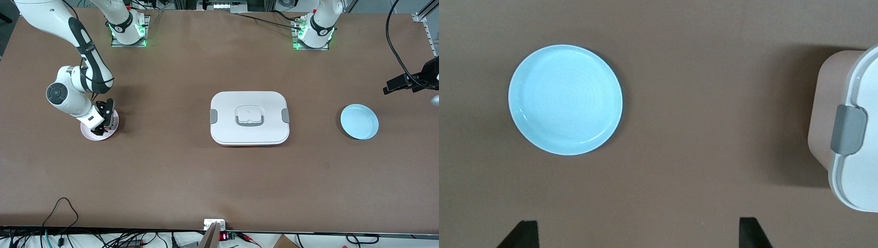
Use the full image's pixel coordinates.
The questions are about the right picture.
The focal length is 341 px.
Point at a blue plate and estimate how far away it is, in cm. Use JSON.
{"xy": [567, 100], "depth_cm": 56.9}
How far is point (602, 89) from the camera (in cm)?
56.6
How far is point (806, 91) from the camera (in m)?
0.582
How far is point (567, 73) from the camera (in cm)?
55.9
